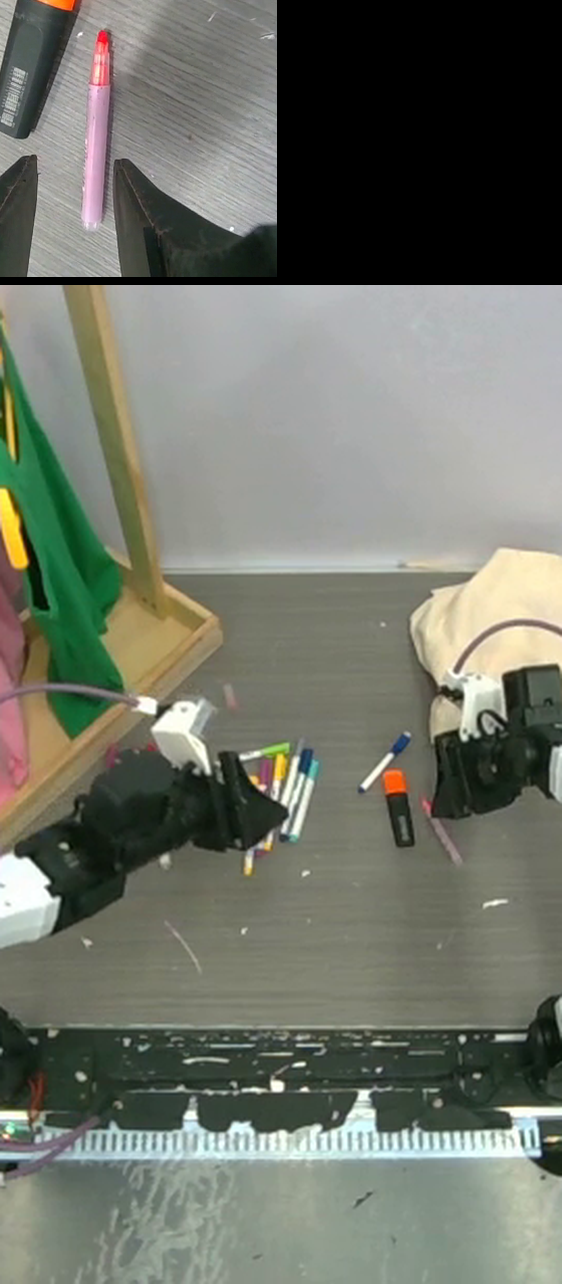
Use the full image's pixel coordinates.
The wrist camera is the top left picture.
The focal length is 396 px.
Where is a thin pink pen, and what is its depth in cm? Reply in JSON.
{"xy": [97, 139], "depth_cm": 19.9}
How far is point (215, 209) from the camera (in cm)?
20.0
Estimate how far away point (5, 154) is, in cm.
23.0
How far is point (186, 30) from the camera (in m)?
0.182
